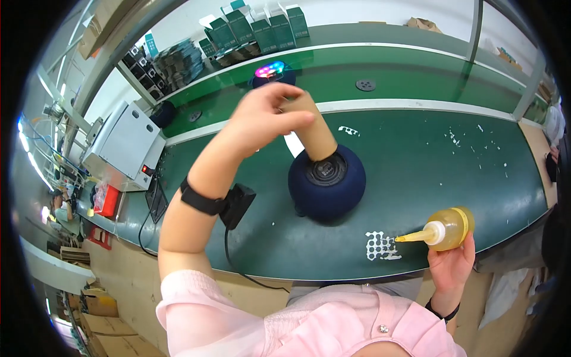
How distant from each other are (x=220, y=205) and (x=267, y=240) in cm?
14.7

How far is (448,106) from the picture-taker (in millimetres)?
388

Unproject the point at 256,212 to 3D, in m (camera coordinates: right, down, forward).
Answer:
(-0.079, 0.068, 0.377)

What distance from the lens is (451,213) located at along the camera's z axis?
17.7 centimetres

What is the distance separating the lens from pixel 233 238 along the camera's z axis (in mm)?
364

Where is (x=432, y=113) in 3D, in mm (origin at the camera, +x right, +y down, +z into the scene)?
(393, -188, 380)

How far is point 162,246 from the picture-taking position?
204mm

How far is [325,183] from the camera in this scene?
273 mm

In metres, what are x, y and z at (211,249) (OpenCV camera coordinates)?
(-0.190, 0.160, 0.369)

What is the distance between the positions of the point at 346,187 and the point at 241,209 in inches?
6.47

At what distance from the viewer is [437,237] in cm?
15.9

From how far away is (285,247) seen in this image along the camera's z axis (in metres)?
0.333

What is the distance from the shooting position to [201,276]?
0.191 m

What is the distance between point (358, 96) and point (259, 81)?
1.677ft

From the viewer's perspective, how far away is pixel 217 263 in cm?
36.2
